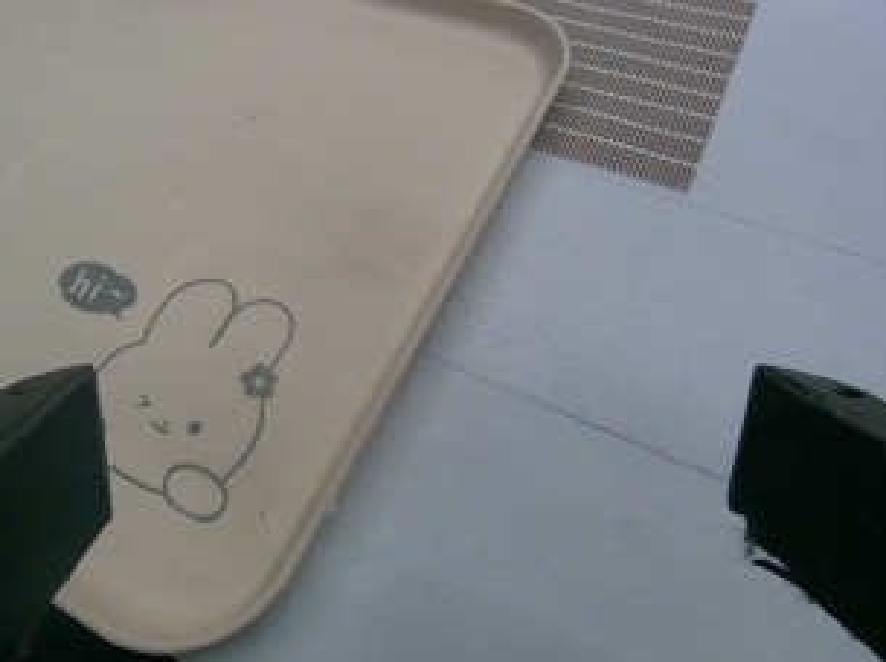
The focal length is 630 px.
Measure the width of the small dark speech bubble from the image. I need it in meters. Around 0.018 m across.
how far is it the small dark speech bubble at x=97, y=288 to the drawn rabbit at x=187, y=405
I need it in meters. Just about 0.060 m.
